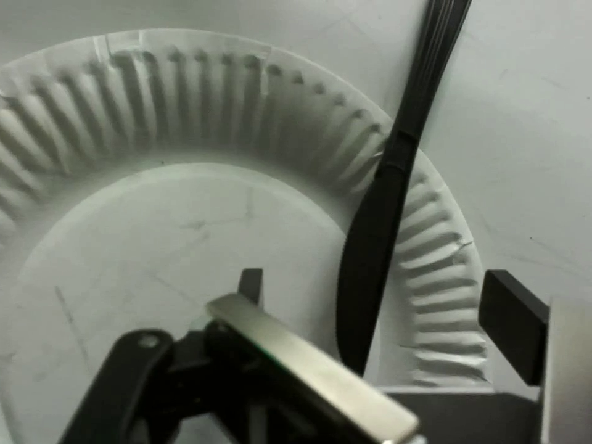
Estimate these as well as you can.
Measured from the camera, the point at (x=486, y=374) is 17.7 centimetres away.
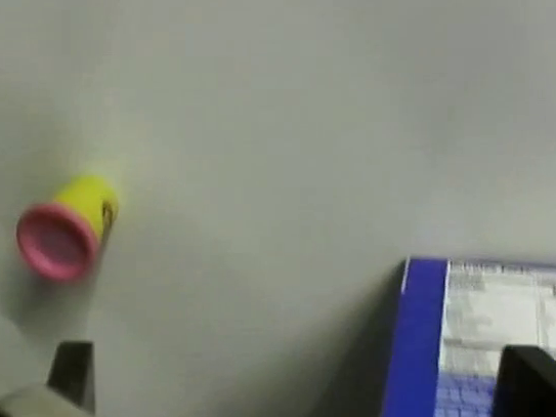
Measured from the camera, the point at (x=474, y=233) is 45.1 centimetres away.
